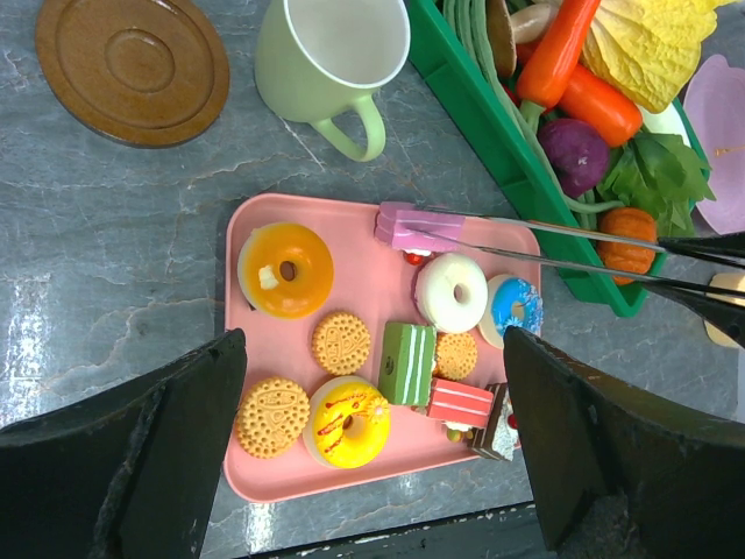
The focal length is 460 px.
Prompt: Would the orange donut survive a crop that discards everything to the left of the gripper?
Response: no

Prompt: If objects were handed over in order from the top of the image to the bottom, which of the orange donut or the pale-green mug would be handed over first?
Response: the pale-green mug

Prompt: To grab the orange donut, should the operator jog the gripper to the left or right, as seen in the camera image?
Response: left

